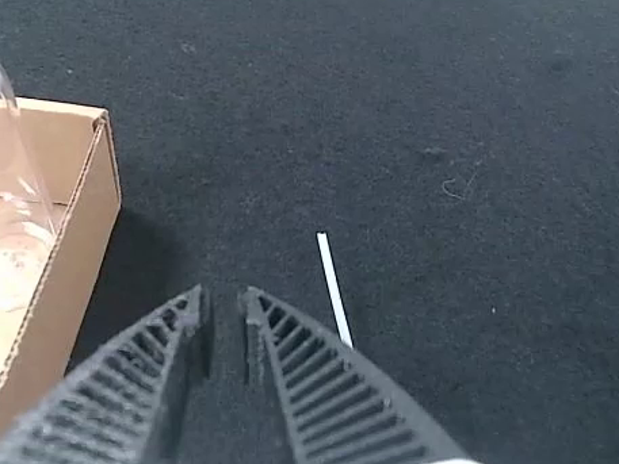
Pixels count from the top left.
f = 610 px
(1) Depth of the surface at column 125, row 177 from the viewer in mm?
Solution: The estimated depth of the surface at column 125, row 177 from the camera is 286 mm.
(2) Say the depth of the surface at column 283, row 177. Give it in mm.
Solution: The estimated depth of the surface at column 283, row 177 from the camera is 297 mm.
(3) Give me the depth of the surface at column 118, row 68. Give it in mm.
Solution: The z-distance from the camera to the surface at column 118, row 68 is 335 mm.
